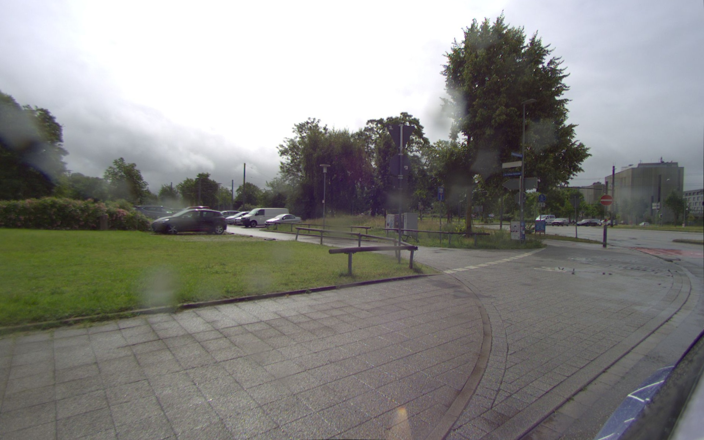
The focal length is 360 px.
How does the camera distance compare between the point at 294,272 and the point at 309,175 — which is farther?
the point at 309,175

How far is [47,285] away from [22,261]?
3205 millimetres

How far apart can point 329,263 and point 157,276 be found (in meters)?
3.89

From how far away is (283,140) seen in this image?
5077cm

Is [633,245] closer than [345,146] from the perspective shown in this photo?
Yes

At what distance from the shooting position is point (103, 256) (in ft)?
29.0

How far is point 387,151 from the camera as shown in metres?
38.6

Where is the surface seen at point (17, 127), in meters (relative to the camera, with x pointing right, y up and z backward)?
(-47.56, 12.21, -52.50)

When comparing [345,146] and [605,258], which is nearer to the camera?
[605,258]

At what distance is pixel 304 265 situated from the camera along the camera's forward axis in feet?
27.7

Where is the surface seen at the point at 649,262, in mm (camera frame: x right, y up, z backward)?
(10088, -1507, -12168)

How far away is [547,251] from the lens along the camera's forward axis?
49.0ft

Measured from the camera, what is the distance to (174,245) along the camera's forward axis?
1261cm

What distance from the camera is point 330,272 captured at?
24.8 feet

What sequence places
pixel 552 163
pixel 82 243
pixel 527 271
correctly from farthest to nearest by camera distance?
pixel 552 163 → pixel 82 243 → pixel 527 271

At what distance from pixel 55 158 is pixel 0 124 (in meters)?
7.37

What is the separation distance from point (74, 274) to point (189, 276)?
74.6 inches

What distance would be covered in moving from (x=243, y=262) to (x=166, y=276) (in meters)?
2.47

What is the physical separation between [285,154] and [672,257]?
42.7 meters

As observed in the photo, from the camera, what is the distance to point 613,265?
36.5 feet

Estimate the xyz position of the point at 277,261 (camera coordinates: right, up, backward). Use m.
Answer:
(-1.75, -1.09, -9.06)

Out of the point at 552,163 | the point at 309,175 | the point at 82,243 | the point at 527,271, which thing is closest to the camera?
the point at 527,271

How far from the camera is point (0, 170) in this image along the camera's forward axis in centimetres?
5326
